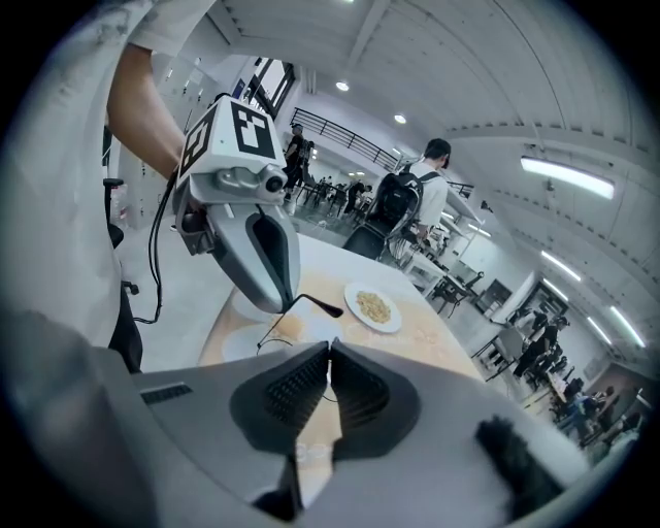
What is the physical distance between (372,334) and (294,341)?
0.153 metres

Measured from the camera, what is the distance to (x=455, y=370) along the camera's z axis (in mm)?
264

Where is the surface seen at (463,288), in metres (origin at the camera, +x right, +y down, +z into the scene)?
(2.347, 0.432, 2.293)

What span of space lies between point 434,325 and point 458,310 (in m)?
4.131

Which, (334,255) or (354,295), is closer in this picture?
(354,295)

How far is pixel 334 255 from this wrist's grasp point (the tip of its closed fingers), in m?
0.418

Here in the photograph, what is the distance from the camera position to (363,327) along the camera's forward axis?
0.930 feet

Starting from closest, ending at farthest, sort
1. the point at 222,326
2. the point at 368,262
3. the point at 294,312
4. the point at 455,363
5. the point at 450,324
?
the point at 222,326
the point at 294,312
the point at 455,363
the point at 368,262
the point at 450,324

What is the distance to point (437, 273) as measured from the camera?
5.242 feet

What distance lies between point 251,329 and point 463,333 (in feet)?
11.774

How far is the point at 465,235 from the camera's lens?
2.479 metres

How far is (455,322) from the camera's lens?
258.0 centimetres

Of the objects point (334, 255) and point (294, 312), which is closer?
point (294, 312)

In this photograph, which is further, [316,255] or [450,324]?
[450,324]

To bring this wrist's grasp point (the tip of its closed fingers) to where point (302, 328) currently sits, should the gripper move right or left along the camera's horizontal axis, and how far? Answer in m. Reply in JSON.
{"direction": "left", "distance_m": 0.041}

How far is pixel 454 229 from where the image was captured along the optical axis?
7.915 feet

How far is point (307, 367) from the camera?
0.250 feet

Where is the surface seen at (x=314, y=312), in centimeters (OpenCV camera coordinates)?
(-3.4, 8.6, 26.4)

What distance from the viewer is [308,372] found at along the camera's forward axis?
7.6cm

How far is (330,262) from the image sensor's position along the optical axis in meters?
0.458

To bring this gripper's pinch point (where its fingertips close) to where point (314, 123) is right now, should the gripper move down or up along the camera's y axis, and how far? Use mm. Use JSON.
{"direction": "up", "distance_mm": 5270}

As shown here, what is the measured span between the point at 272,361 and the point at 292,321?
0.550 feet

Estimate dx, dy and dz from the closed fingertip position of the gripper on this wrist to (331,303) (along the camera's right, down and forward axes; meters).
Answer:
(0.003, 0.026, 0.198)

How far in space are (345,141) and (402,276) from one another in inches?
249.89

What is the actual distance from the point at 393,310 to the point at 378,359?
317 mm

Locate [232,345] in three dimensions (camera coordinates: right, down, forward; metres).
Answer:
(-0.122, 0.099, 0.155)

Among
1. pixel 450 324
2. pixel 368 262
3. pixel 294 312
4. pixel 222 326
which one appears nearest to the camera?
pixel 222 326
